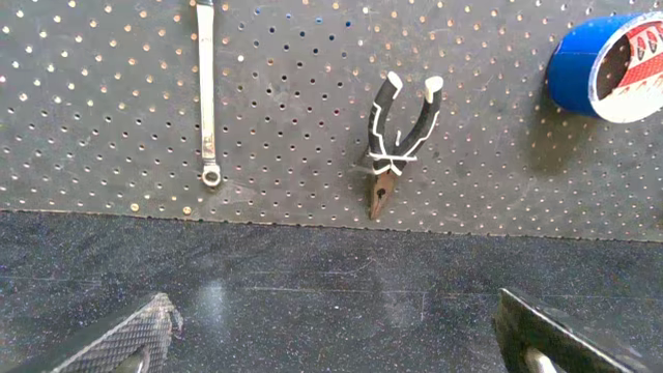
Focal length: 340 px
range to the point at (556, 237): 42.1 cm
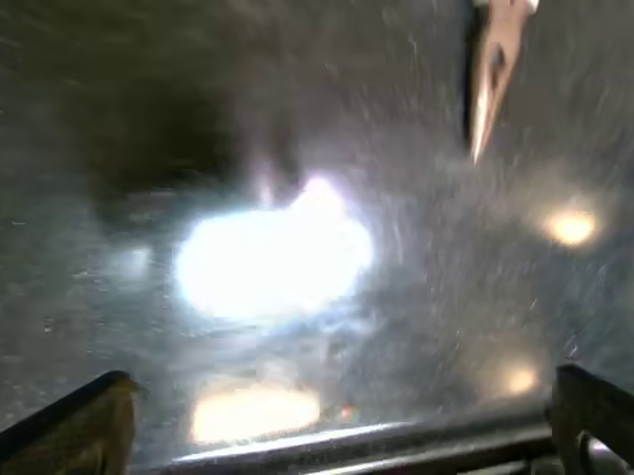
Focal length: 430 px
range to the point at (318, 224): 19.6 cm
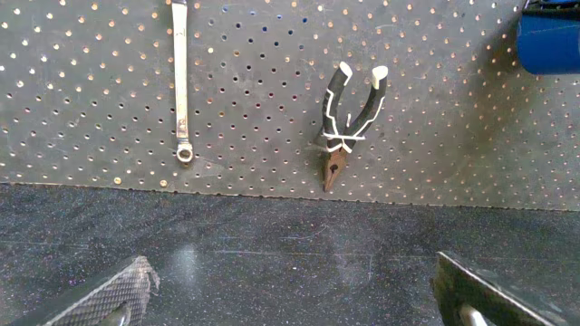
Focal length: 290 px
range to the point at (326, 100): 28.2 cm
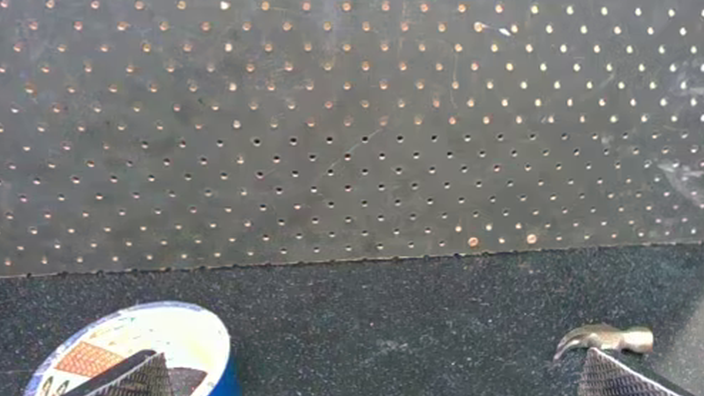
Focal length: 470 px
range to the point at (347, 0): 30.3 cm
